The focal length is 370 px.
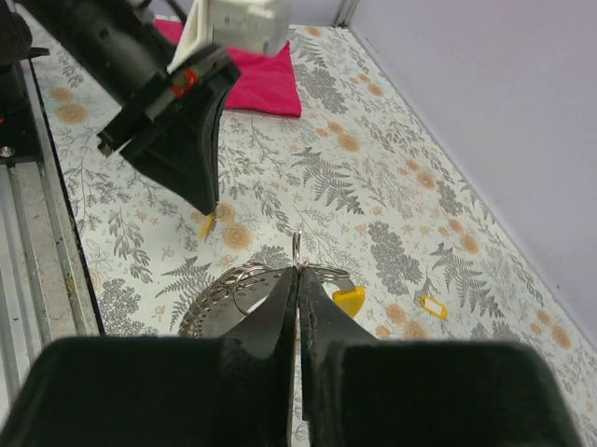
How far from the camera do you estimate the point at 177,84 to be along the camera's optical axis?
223 mm

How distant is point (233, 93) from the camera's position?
61.9cm

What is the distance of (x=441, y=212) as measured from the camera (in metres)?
0.682

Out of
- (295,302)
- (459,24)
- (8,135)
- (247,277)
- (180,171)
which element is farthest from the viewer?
(459,24)

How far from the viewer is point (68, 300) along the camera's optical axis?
1.260ft

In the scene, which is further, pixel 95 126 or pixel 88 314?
pixel 95 126

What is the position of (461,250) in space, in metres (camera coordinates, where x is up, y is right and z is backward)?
(-0.041, 0.283, -0.645)

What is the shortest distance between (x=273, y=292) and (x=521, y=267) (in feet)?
2.341

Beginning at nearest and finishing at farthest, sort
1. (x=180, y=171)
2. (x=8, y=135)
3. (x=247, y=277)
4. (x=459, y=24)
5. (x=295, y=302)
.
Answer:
(x=295, y=302) → (x=247, y=277) → (x=180, y=171) → (x=8, y=135) → (x=459, y=24)

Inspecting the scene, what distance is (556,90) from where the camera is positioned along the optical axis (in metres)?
0.620

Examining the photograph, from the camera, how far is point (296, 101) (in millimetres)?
672

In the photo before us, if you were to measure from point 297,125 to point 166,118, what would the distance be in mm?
445

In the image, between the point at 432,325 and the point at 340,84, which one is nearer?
the point at 432,325

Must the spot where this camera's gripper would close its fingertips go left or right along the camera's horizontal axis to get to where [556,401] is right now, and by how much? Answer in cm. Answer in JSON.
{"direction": "right", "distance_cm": 2.3}

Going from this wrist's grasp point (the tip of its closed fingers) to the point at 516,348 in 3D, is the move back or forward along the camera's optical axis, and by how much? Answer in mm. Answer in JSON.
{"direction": "back", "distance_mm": 115}

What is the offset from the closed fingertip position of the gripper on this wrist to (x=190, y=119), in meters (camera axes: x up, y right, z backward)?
(0.094, -0.076, -0.103)

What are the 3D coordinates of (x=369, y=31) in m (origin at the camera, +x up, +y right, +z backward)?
(0.505, 0.175, -0.929)

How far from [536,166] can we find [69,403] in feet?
2.625

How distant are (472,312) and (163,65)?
55.2 cm

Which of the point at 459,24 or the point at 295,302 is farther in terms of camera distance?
the point at 459,24

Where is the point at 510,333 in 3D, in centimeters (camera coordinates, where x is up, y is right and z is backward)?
(-17.2, 33.7, -58.4)

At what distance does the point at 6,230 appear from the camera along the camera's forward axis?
0.398m

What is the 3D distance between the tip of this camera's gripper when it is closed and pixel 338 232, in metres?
0.421

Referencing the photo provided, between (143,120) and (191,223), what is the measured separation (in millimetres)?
239

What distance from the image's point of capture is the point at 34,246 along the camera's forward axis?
0.400 meters

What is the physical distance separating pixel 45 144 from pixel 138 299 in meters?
0.249

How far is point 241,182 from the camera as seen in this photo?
0.550 metres
